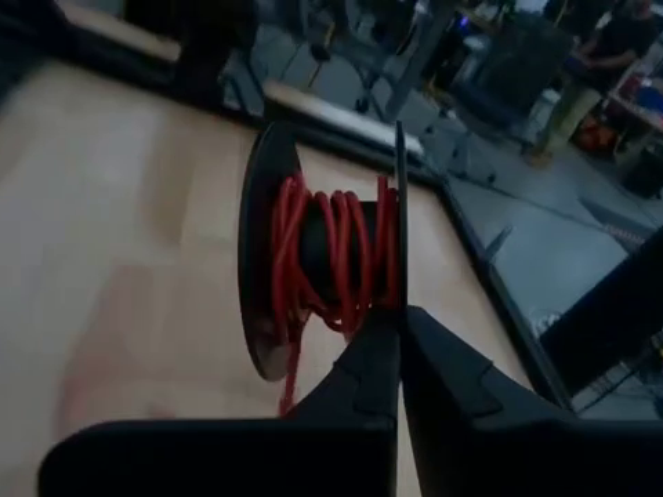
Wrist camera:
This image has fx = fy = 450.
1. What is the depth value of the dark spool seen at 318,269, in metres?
0.115 metres
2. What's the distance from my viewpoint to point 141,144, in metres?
0.455 metres
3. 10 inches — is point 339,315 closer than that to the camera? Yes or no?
Yes
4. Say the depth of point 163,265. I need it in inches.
13.8 inches
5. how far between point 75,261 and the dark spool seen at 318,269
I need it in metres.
0.268 metres
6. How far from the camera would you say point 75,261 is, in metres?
0.319 metres
